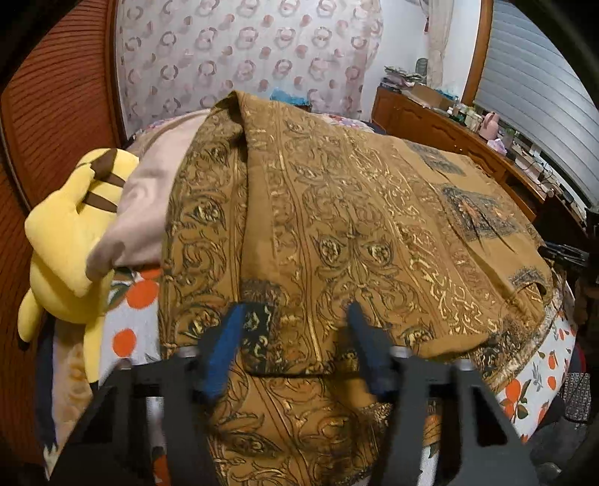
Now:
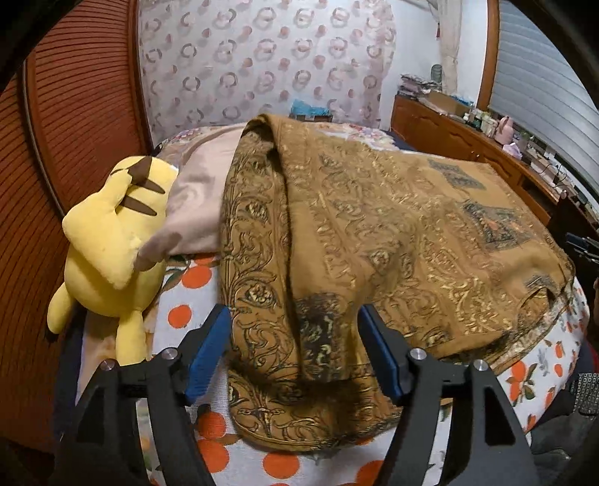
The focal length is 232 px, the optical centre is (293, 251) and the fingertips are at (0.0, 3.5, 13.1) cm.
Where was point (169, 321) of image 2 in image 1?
[113, 347]
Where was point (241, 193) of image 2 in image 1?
[190, 191]
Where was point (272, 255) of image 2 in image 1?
[225, 270]
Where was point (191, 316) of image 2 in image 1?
[136, 343]
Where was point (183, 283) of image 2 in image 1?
[128, 301]
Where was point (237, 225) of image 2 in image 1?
[181, 234]
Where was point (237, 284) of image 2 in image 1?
[178, 313]
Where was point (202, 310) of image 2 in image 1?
[148, 338]
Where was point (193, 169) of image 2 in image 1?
[149, 162]
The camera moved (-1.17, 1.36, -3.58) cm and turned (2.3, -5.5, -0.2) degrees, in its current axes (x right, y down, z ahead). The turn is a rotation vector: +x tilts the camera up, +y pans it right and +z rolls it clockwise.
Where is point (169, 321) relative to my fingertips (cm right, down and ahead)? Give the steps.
Match in image 1: (113, 347)
Lens distortion: too large to triangulate
Depth by eye ≈ 14.8 cm
Right of the camera ≈ -9.2 cm
Down from the camera ≈ 5.2 cm
From the fingertips = (right, down, depth) - fingertips = (-9.2, 5.2, 14.8) - (0.0, 3.5, 13.1) = (-9.2, 1.7, 1.7) cm
Between the fingers? no
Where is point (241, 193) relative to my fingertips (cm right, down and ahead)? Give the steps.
Match in image 1: (190, 191)
Lens distortion: too large to triangulate
Depth by eye ≈ 19.1 cm
Right of the camera ≈ -4.5 cm
Down from the camera ≈ -4.9 cm
From the fingertips = (right, down, depth) - fingertips = (-4.5, -4.9, 19.1) - (0.0, 3.5, 13.1) = (-4.5, -8.4, 6.0) cm
Between the fingers? no
